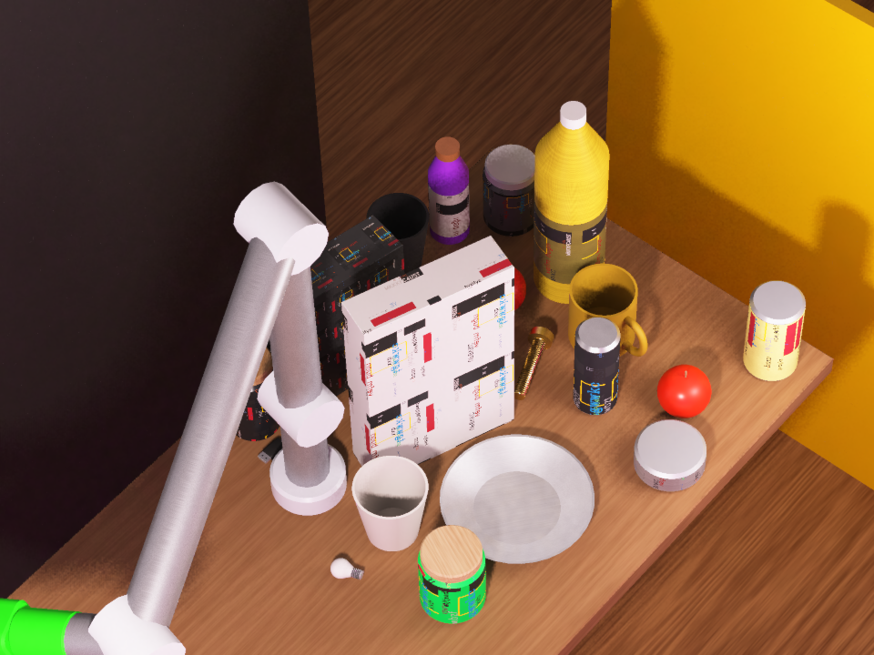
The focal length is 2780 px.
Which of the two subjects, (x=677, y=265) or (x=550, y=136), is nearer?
(x=550, y=136)

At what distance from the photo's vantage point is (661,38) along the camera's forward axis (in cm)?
365.5

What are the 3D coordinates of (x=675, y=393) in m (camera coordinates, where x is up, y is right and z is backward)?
(-0.078, 0.283, -3.290)

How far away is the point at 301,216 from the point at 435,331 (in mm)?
305

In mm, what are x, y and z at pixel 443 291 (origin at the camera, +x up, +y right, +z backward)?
(40, 8, -3080)

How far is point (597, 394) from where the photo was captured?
3.298 m

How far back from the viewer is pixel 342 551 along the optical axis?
322.9cm

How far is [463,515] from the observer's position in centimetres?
324.4

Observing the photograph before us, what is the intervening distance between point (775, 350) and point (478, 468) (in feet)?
1.249

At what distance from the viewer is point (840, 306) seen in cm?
377.4

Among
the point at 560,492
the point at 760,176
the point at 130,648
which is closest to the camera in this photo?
the point at 130,648

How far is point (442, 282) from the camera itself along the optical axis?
308.7cm

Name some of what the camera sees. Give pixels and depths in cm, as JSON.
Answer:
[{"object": "bottle", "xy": [448, 194], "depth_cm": 342.1}, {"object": "plate", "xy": [519, 498], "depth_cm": 326.4}]

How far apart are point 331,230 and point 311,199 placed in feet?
1.104

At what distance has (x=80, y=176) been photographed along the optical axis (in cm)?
347.9

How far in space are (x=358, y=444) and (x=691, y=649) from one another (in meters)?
0.806

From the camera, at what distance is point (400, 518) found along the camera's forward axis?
3149 mm

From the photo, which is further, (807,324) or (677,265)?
(807,324)
